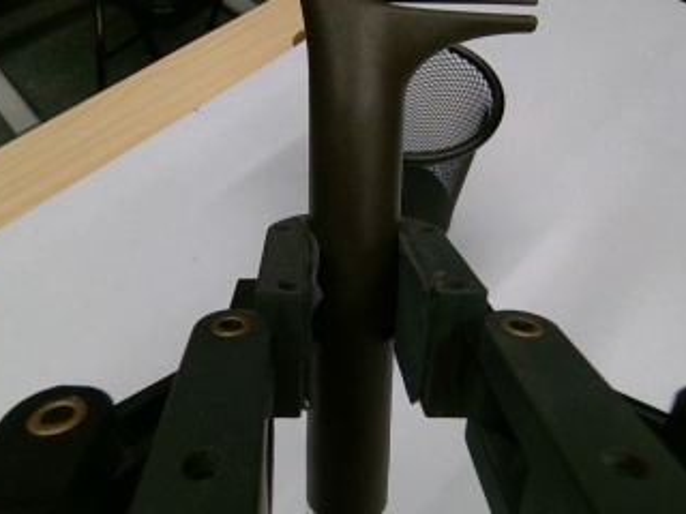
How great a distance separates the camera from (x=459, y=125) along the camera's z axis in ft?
0.828

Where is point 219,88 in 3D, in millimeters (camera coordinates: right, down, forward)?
(-108, -147, 400)

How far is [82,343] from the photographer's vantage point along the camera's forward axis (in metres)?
0.257

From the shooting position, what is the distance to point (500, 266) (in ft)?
0.951

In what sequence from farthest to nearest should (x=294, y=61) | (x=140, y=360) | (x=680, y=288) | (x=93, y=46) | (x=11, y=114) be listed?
(x=93, y=46) > (x=11, y=114) > (x=294, y=61) > (x=680, y=288) > (x=140, y=360)

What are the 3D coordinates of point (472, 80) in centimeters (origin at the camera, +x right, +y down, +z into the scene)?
(6.6, -9.0, 24.0)

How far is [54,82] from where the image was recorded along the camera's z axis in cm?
131.3

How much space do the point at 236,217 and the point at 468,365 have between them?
0.802 feet

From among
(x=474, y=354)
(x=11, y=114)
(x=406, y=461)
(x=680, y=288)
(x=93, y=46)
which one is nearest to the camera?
(x=474, y=354)

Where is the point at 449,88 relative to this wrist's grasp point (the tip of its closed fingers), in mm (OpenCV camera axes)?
(52, -92, 140)

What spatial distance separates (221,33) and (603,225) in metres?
0.368

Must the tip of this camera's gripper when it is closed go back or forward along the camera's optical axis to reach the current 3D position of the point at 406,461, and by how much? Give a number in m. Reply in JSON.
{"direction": "forward", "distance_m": 0.120}

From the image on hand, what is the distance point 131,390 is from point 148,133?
0.219 m

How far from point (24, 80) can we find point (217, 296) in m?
1.455

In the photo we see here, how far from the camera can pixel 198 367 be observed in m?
0.063

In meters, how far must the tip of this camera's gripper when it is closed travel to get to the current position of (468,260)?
0.194

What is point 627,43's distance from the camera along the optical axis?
402 mm

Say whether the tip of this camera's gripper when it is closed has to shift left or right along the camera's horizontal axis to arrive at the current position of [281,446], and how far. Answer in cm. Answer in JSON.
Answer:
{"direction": "left", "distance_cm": 3.6}

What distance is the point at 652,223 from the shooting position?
0.309m

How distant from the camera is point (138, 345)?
258 millimetres

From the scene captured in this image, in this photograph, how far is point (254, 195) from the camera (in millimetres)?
313

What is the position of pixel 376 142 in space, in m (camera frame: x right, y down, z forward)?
(0.005, -0.019, 0.076)

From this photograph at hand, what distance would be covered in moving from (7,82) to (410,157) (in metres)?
1.494

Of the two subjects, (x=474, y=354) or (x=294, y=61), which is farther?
(x=294, y=61)

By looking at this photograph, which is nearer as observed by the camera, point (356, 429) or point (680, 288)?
point (356, 429)

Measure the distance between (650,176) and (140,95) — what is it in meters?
0.401

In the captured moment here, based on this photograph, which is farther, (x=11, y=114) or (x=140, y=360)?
(x=11, y=114)
